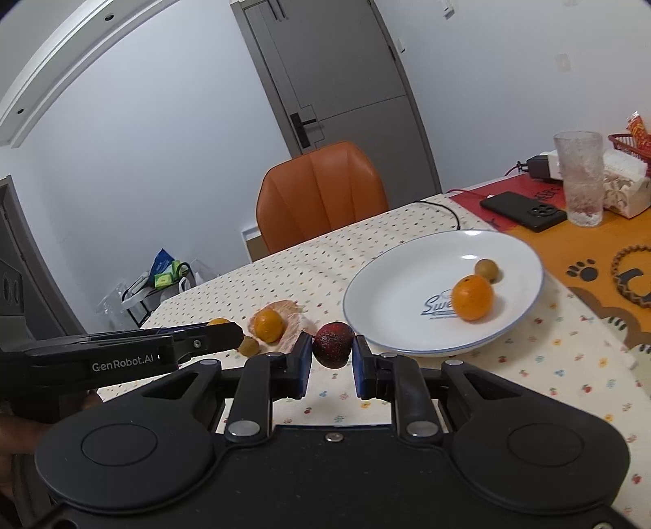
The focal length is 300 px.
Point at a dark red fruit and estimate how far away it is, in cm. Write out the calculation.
Pixel: (333, 345)
Endpoints: (327, 368), (337, 321)
Apparent size = sqrt((337 - 327)^2 + (368 - 321)^2) = 48 px
Physical size ≈ 2.2 cm
Depth = focal length * physical size / apparent size = 300 * 2.2 / 48 = 13.8 cm
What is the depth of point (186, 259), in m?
2.05
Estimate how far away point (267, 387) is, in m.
0.07
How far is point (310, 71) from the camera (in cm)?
160.1
